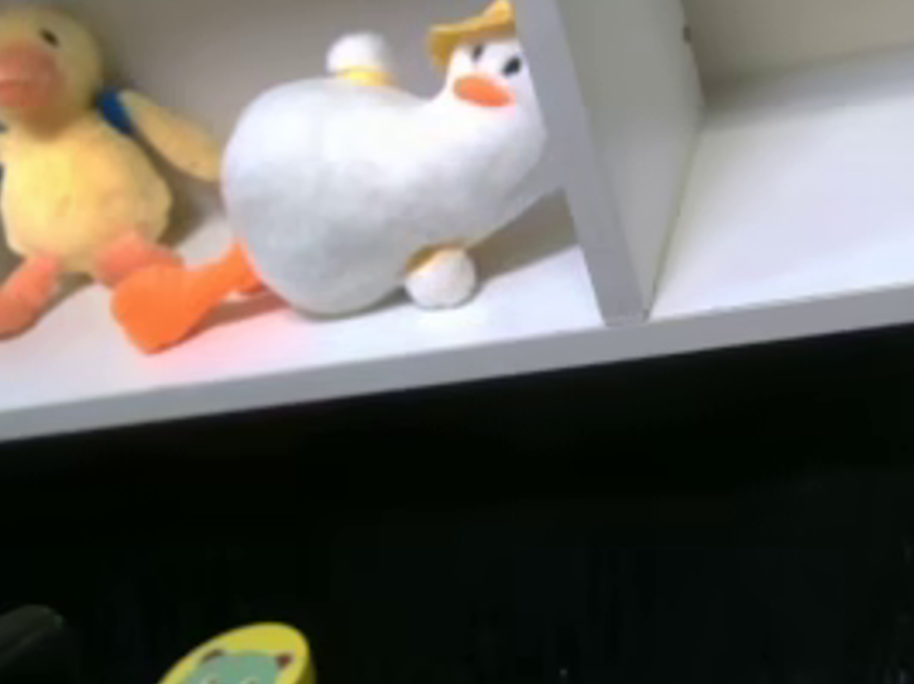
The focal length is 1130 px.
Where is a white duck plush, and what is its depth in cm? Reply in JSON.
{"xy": [376, 177], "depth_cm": 34.4}
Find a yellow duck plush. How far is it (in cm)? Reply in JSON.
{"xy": [63, 163], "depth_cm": 45.0}
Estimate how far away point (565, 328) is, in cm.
32.9
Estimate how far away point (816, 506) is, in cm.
36.6
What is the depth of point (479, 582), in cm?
37.5
